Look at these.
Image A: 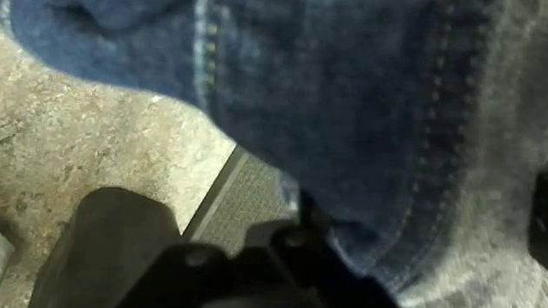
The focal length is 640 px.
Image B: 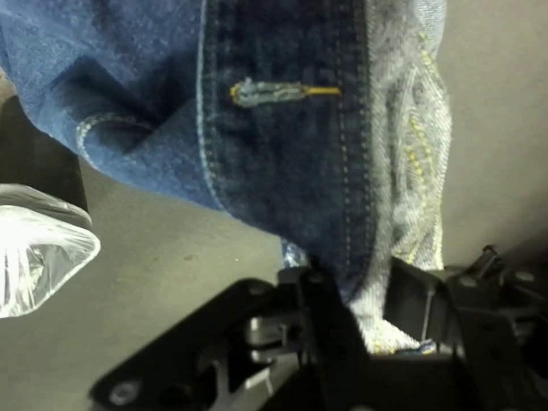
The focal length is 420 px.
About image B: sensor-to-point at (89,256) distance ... 106.6 cm.
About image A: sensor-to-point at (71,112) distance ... 115.6 cm.
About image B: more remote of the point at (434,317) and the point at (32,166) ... The point at (32,166).
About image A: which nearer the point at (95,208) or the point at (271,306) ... The point at (271,306).
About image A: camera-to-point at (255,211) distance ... 132.1 cm.
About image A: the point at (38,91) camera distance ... 112.5 cm.
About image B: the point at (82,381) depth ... 263.6 cm.
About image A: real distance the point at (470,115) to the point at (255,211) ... 120.6 cm.
